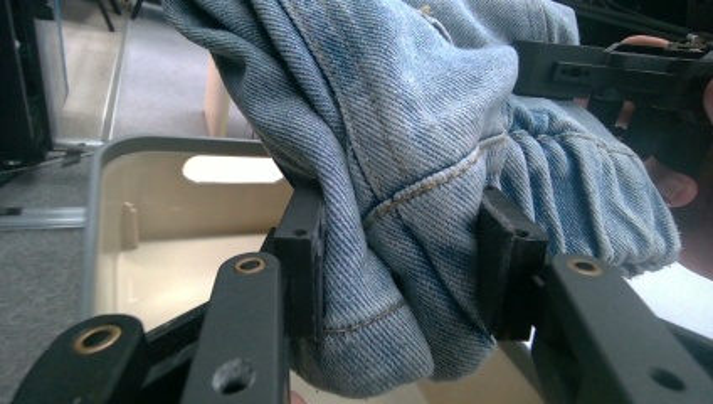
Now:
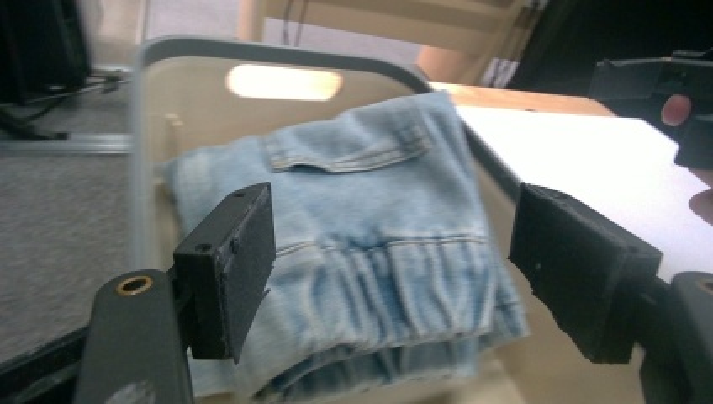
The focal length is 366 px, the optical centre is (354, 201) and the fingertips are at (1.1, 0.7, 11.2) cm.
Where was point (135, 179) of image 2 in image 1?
[89, 257]
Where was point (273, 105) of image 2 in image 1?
[225, 189]
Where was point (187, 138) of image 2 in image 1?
[140, 223]
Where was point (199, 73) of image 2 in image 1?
[154, 166]
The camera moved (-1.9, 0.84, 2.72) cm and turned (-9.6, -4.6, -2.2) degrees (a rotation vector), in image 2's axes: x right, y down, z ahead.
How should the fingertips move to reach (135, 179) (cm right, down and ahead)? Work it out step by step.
Same point in image 1: (89, 257)
Lens distortion: small
Corrected for the turn = (89, 257) rotated by (9.6, 4.6, 2.2) degrees = (133, 185)
Disparity in y = 185 - 179 = 6 px, too small to triangulate
Depth ≈ 13.8 cm
Right of the camera = (x - centre x) * depth / focal length = (135 - 354) * 13.8 / 366 = -8.3 cm
Down from the camera = (y - centre y) * depth / focal length = (179 - 201) * 13.8 / 366 = -0.8 cm
Offset = (right, down, depth) - fingertips = (-8.3, -0.8, 13.8) - (1.1, 0.7, 11.2) = (-9.4, -1.5, 2.6) cm
Between the fingers? no
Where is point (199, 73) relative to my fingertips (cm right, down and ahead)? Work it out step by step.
Same point in image 1: (154, 166)
Lens distortion: small
Corrected for the turn = (154, 166) rotated by (9.6, 4.6, 2.2) degrees = (188, 98)
Disparity in y = 98 - 73 = 25 px
Pixels from centre = 98 - 201 = -103 px
Depth = (focal length * move down - pixels from centre * move ahead) / disparity = (366 * 0.84 - (-103) * 2.72) / 25 = (307.44 - (-280.16)) / 25 = 587.6 / 25 = 23.5 cm
Right of the camera ≈ -10.1 cm
Down from the camera ≈ -8.3 cm
Offset = (right, down, depth) - fingertips = (-10.1, -8.3, 23.5) - (1.1, 0.7, 11.2) = (-11.2, -9.0, 12.3) cm
Between the fingers? no
